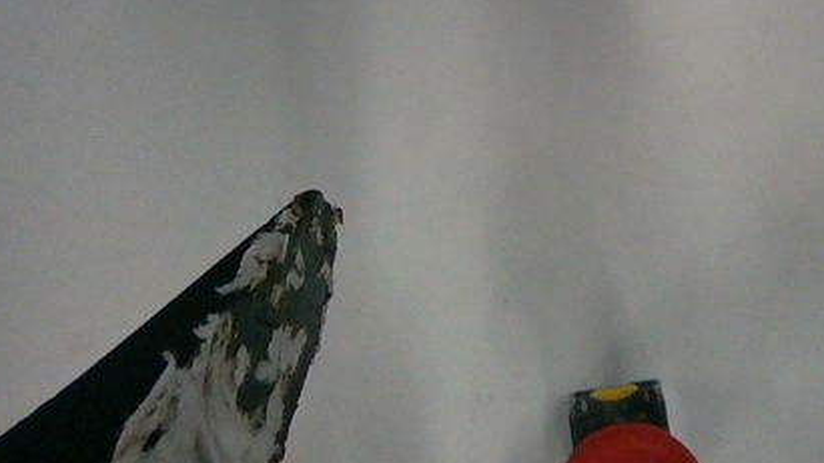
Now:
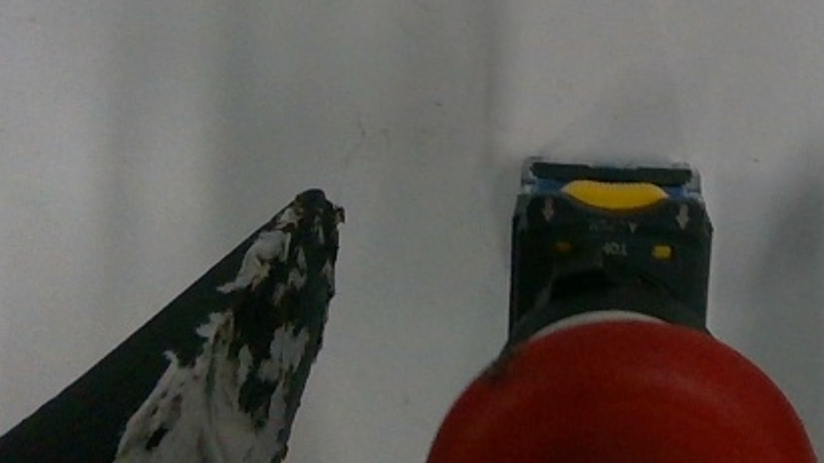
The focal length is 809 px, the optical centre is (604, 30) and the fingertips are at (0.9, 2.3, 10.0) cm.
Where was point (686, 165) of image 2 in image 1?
[655, 378]
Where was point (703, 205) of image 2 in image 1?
[664, 395]
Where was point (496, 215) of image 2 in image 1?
[558, 430]
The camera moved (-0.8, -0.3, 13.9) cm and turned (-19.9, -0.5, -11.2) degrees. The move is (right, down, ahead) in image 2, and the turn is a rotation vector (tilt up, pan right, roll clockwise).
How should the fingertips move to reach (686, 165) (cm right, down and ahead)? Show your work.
In image 1: (655, 378)
Lens distortion: too large to triangulate
Estimated depth ~ 13.8 cm
Right of the camera = (x - centre x) * depth / focal length = (686 - 604) * 13.8 / 809 = 1.4 cm
Down from the camera = (y - centre y) * depth / focal length = (165 - 30) * 13.8 / 809 = 2.3 cm
From the fingertips = (right, down, depth) - fingertips = (1.4, 2.3, 13.8) - (0.9, 2.3, 10.0) = (0.5, 0.0, 3.8) cm
If I closed now, would that point be between the fingertips? no
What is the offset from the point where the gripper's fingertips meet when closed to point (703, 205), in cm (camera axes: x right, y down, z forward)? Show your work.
In image 1: (664, 395)
Lens distortion: small
With the camera's turn undone = (664, 395) rotated by (19.9, 0.5, 11.2) degrees = (626, 98)
Disparity in y = 98 - 205 = -107 px
Pixels from centre = 98 - 30 = 68 px
Depth = (focal length * move down - pixels from centre * move ahead) / disparity = (809 * (-0.3) - 68 * 13.9) / (-107) = (-242.7 - 945.2) / (-107) = -1187.9 / (-107) = 11.1 cm
Right of the camera = (x - centre x) * depth / focal length = (703 - 604) * 11.1 / 809 = 1.4 cm
Down from the camera = (y - centre y) * depth / focal length = (205 - 30) * 11.1 / 809 = 2.4 cm
From the fingertips = (right, down, depth) - fingertips = (1.4, 2.4, 11.1) - (0.9, 2.3, 10.0) = (0.5, 0.1, 1.1) cm
If I closed now, would that point be between the fingertips? maybe
